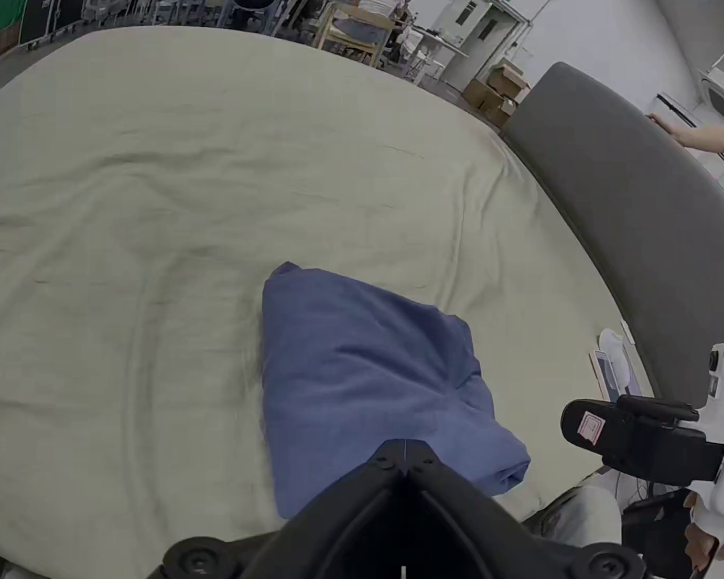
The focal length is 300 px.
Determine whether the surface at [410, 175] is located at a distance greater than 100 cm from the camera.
No
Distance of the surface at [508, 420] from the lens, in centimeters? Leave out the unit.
28.7
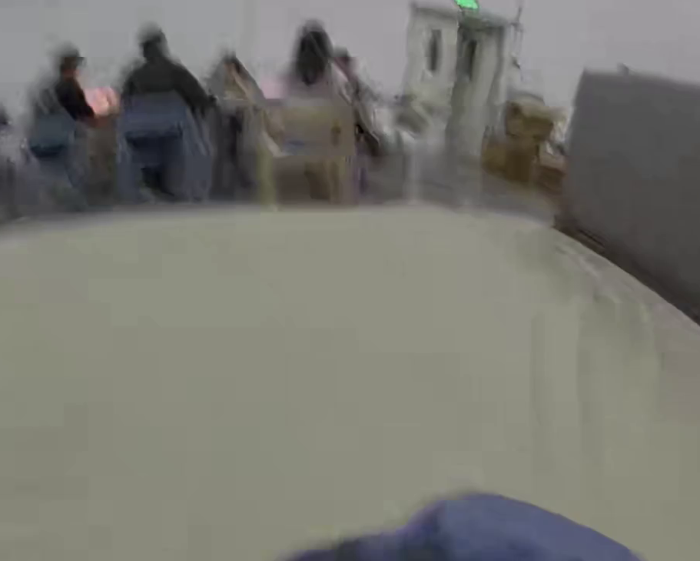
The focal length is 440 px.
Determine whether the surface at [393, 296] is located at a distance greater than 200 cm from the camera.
No
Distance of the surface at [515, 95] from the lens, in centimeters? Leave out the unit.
605.5
